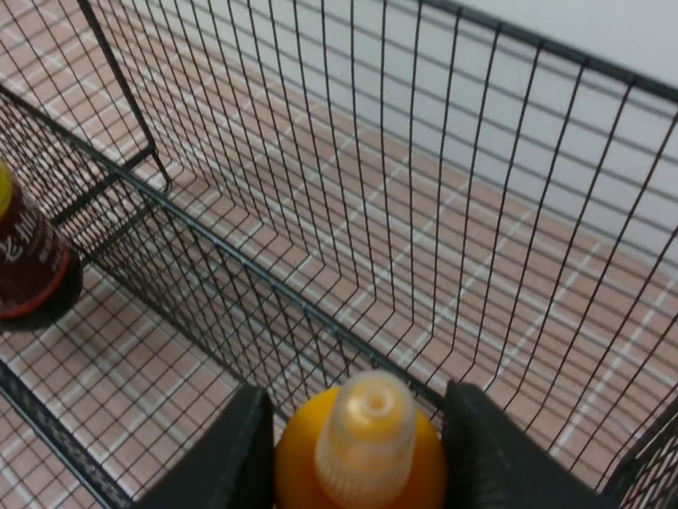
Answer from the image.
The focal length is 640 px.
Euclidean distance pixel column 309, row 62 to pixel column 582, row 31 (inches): 9.4
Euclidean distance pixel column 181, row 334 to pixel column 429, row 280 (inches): 6.6
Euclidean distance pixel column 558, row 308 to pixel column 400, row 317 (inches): 3.9
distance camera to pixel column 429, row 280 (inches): 16.6
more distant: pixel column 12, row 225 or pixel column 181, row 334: pixel column 181, row 334
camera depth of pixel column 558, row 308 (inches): 15.7
